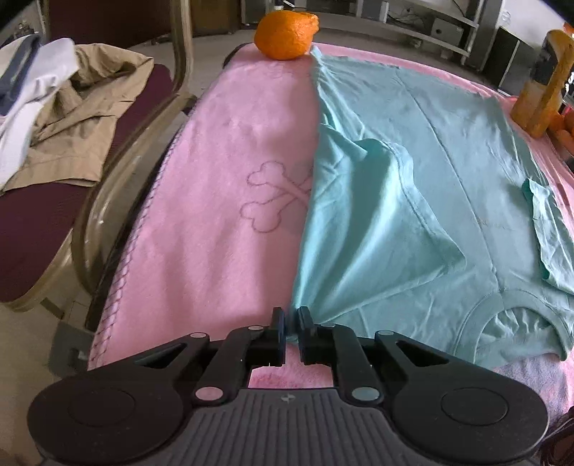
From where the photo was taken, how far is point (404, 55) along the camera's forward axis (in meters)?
1.408

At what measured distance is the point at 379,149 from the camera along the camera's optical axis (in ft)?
0.717

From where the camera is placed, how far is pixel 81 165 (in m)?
0.166

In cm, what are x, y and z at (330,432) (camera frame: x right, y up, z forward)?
(0.8, -3.8, 4.7)

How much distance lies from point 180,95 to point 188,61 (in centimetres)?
8.5

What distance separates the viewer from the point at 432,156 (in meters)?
0.245

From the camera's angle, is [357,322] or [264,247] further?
[264,247]

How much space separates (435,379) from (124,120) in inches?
12.16

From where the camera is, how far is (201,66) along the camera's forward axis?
3.896 ft

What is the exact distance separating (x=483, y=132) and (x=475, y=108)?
9.0cm

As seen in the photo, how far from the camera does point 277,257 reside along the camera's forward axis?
0.600 ft

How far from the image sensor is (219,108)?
0.905ft

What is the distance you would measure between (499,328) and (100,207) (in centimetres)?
34.6

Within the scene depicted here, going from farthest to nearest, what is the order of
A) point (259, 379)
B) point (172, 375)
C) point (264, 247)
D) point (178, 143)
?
1. point (178, 143)
2. point (264, 247)
3. point (259, 379)
4. point (172, 375)

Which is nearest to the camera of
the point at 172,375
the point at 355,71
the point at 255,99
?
the point at 172,375

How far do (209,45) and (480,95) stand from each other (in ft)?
5.896

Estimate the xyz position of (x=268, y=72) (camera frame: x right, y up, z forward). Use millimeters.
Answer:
(-32, 267, 329)

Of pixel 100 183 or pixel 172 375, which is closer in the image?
pixel 172 375

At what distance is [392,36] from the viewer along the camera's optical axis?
1.531 m

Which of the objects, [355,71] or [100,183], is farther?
[355,71]

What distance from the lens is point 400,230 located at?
194mm

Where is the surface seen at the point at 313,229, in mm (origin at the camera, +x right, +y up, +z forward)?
(16, 17, 186)

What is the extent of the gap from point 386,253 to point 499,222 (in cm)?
14.5
